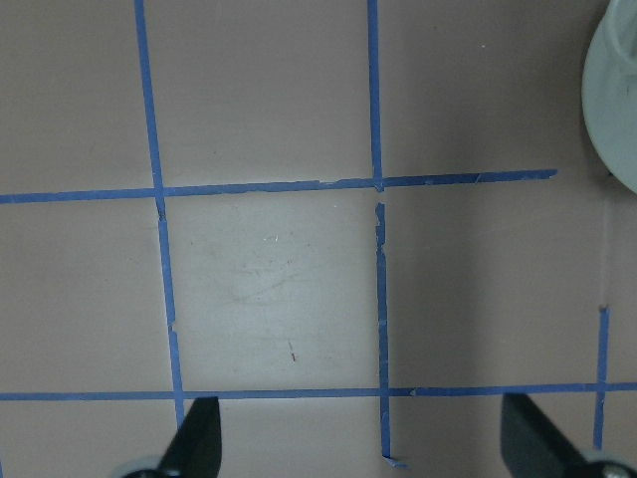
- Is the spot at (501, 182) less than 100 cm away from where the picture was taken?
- yes
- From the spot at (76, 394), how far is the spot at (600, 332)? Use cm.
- approx. 60.1 cm
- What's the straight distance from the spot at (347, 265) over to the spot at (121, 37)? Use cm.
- approx. 33.4 cm
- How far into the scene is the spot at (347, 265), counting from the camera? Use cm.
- approx. 50.2 cm
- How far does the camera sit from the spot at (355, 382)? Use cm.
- approx. 52.4 cm
